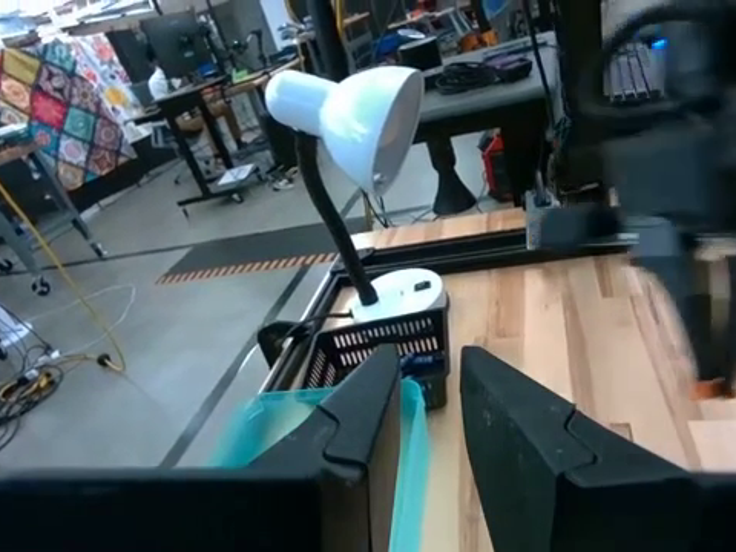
[INFO] 3D distance between the spot at pixel (450, 123) and the spot at pixel (14, 307) (meters): 3.95
[INFO] farther from lens, the spot at pixel (506, 397) or the spot at pixel (450, 123): spot at pixel (450, 123)
[INFO] the spot at pixel (92, 361) / the spot at pixel (558, 474) distance (meters): 3.06
[INFO] the spot at pixel (230, 318) camera distance (meters): 2.64
[INFO] nearer item, the spot at pixel (558, 474) vs the spot at pixel (192, 83): spot at pixel (558, 474)
[INFO] depth at the spot at pixel (92, 361) (meters): 2.69
[INFO] the spot at pixel (14, 307) z-depth (meters): 3.72
[INFO] the spot at pixel (506, 397) → the spot at pixel (230, 318) length (meters): 2.67
